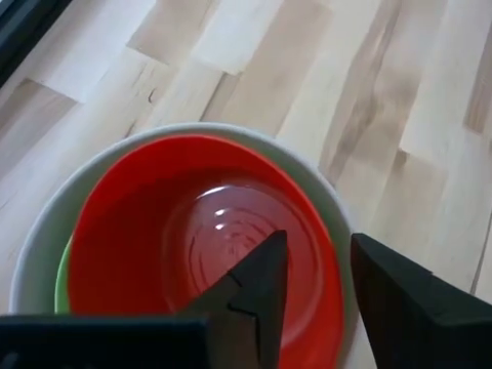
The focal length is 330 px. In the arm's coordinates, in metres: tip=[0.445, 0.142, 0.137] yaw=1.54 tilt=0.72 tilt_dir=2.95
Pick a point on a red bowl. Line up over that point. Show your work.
Red bowl: at (165, 257)
Where the gripper would land: (281, 278)
Gap right in the image ~ -0.068 m
Gap up in the image ~ 0.008 m
Image right, in the arm's axes = (cos(yaw), sin(yaw)) = (cos(1.54), sin(1.54)) = (0.031, 1.000)
Image up, in the arm's axes = (-sin(yaw), cos(yaw)) = (-1.000, 0.031)
Move = gap right * image right + gap up * image up = -0.068 * (0.031, 1.000) + 0.008 * (-1.000, 0.031) = (-0.010, -0.068) m
New position = tip + move = (0.445, 0.142) + (-0.010, -0.068) = (0.435, 0.074) m
Length of the move = sqrt((-0.010)**2 + (-0.068)**2) = 0.069 m
Lined up before moving (within 0.02 m)? 0.069 >= 0.02, so no
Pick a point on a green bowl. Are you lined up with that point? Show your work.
Green bowl: at (63, 292)
Where the gripper would land: (281, 278)
Gap right in the image ~ -0.103 m
Gap up in the image ~ -0.013 m
Image right, in the arm's axes = (cos(yaw), sin(yaw)) = (cos(1.54), sin(1.54)) = (0.031, 1.000)
Image up, in the arm's axes = (-sin(yaw), cos(yaw)) = (-1.000, 0.031)
Move = gap right * image right + gap up * image up = -0.103 * (0.031, 1.000) + (-0.013) * (-1.000, 0.031) = (0.010, -0.103) m
New position = tip + move = (0.445, 0.142) + (0.010, -0.103) = (0.455, 0.039) m
Length of the move = sqrt(0.010**2 + (-0.103)**2) = 0.103 m
Lined up (within 0.02 m)? 0.103 >= 0.02, so no
